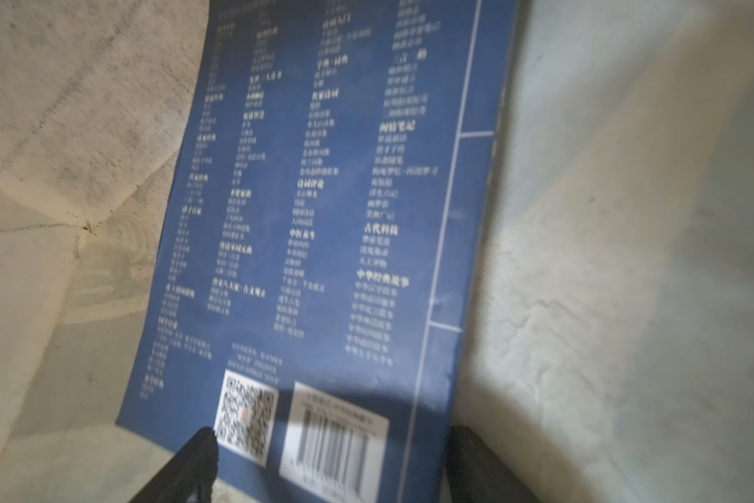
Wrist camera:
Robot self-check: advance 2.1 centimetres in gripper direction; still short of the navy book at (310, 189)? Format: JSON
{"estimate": true}
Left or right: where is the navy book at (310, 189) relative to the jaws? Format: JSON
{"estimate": "left"}
